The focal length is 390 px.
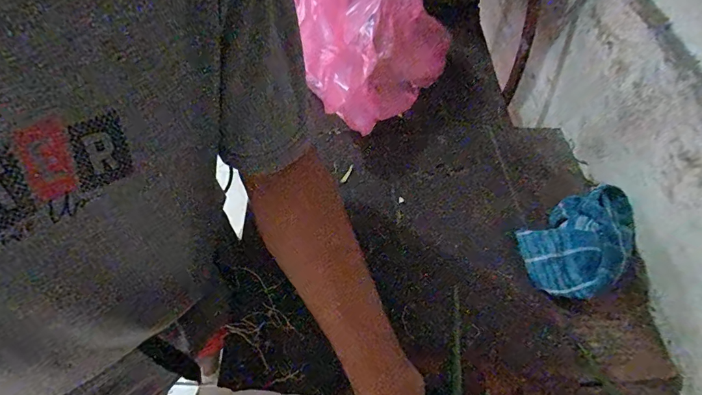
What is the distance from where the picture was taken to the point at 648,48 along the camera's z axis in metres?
0.48

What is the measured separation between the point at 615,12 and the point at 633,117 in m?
0.18

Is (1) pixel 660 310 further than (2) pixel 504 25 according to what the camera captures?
No

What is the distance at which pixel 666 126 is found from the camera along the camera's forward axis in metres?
0.46

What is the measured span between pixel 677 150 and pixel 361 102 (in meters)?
0.38

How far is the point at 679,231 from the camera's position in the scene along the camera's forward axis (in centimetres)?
44.3

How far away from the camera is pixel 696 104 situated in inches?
16.59

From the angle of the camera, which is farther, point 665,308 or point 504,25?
point 504,25

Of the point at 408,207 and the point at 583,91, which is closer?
the point at 408,207

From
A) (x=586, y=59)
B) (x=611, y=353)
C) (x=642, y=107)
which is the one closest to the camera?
(x=611, y=353)

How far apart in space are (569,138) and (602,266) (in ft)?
0.91

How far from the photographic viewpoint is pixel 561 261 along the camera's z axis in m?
0.45

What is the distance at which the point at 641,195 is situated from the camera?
500 mm

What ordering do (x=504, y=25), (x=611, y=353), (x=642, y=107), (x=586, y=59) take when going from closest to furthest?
1. (x=611, y=353)
2. (x=642, y=107)
3. (x=586, y=59)
4. (x=504, y=25)

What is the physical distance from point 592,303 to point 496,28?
0.68 metres

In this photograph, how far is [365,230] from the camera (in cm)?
51.8

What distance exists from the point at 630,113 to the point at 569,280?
0.825 ft

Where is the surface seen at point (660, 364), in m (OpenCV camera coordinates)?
(0.344, 0.186, 0.432)

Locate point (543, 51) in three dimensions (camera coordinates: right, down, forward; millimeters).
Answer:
(358, -271, 720)

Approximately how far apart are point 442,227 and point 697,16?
17.58 inches

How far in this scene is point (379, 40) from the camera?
0.52 meters

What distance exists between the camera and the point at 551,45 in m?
0.70

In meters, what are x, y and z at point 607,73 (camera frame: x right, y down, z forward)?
(0.360, -0.175, 0.545)
